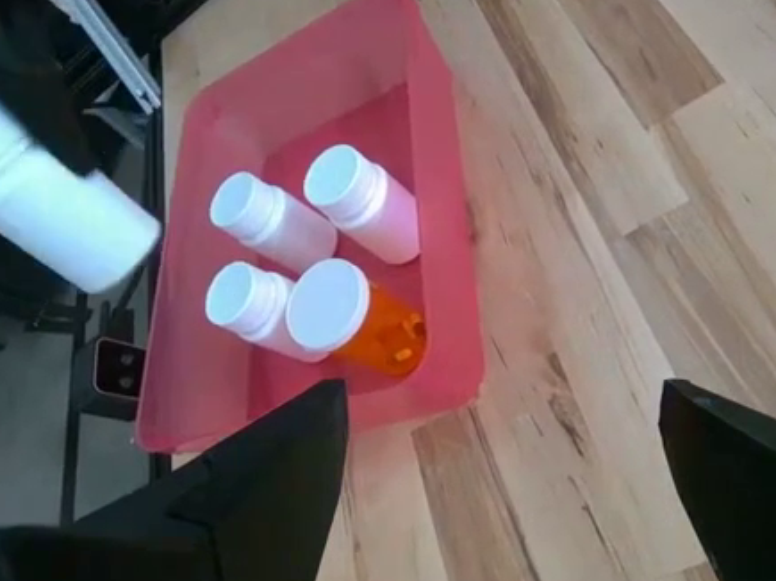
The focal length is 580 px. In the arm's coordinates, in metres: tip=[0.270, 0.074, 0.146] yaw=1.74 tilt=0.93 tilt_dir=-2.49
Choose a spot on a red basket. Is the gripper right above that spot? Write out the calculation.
Red basket: pixel (350, 84)
Where the gripper would land: (694, 489)
Offset right in the picture: about -0.177 m
Offset up in the picture: about 0.276 m
Picture right, in the arm's axes = (cos(yaw), sin(yaw)) = (cos(1.74), sin(1.74)) = (-0.168, 0.986)
Picture up, in the arm's axes = (-sin(yaw), cos(yaw)) = (-0.986, -0.168)
Move = offset right * picture right + offset up * picture up = -0.177 * (-0.168, 0.986) + 0.276 * (-0.986, -0.168) = (-0.242, -0.221) m
Goal = tip + move = (0.270, 0.074) + (-0.242, -0.221) = (0.028, -0.147) m
Length of the move = sqrt((-0.242)^2 + (-0.221)^2) = 0.328 m
Lined up (within 0.02 m)? 0.328 >= 0.02, so no
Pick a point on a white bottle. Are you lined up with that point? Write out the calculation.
White bottle: pixel (354, 191)
Where the gripper would land: (694, 489)
Offset right in the picture: about -0.124 m
Offset up in the picture: about 0.142 m
Picture right, in the arm's axes = (cos(yaw), sin(yaw)) = (cos(1.74), sin(1.74)) = (-0.168, 0.986)
Picture up, in the arm's axes = (-sin(yaw), cos(yaw)) = (-0.986, -0.168)
Move = offset right * picture right + offset up * picture up = -0.124 * (-0.168, 0.986) + 0.142 * (-0.986, -0.168) = (-0.119, -0.146) m
Goal = tip + move = (0.270, 0.074) + (-0.119, -0.146) = (0.151, -0.072) m
Length of the move = sqrt((-0.119)^2 + (-0.146)^2) = 0.188 m
Lined up (within 0.02 m)? 0.188 >= 0.02, so no
